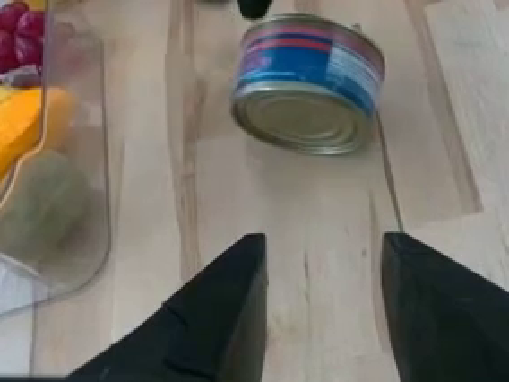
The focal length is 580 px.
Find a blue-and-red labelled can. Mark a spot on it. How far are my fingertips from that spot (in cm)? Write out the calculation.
Where the fingertips would meet: pixel (327, 254), depth ~ 11.0 cm
Blue-and-red labelled can: pixel (310, 85), depth ~ 29.0 cm
Ahead = object depth - fingertip depth = 29.0 - 11.0 = 18.0 cm
Right of the fingertips ~ 0.8 cm
Down from the fingertips ~ -5.3 cm
Total distance = sqrt(ahead**2 + right**2 + down**2) = sqrt(18.0**2 + 0.8**2 + (-5.3)**2) = 18.8 cm
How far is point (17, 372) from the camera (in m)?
0.342
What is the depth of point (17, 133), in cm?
37.5
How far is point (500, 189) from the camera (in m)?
0.312
